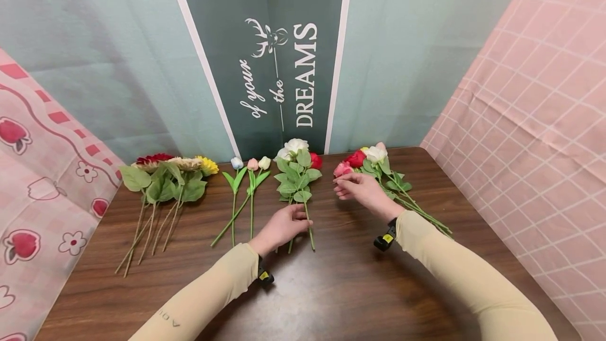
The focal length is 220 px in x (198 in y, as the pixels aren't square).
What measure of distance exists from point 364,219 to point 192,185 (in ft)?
1.59

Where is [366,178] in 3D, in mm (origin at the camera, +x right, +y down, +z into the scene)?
(152, 20, 489)

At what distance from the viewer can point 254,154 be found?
2.359 feet

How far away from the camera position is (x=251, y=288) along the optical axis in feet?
1.46

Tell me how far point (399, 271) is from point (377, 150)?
0.37 m

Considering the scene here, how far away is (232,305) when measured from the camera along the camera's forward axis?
437 millimetres

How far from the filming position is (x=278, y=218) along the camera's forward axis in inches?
17.83

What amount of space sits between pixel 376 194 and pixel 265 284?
0.976 feet

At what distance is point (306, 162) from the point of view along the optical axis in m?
0.64

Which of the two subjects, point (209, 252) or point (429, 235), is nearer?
point (429, 235)

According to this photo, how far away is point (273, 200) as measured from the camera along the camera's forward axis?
24.47 inches

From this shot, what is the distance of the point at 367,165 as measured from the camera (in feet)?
2.18

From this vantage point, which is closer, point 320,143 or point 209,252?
point 209,252

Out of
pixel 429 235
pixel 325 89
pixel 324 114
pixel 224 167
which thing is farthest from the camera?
pixel 224 167

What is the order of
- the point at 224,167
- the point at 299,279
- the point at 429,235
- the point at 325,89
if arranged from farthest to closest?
the point at 224,167 → the point at 325,89 → the point at 299,279 → the point at 429,235

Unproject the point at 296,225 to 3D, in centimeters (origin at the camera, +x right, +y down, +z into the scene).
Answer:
(-0.4, 12.7, 45.6)

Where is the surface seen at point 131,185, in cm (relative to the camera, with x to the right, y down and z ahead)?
(-46.6, 4.5, 60.9)

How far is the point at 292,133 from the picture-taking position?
678 mm

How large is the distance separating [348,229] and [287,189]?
195 millimetres

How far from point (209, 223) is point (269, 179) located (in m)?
0.21

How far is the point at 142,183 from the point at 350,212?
595 mm

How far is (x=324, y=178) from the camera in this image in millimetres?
692

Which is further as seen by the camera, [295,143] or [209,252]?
[295,143]
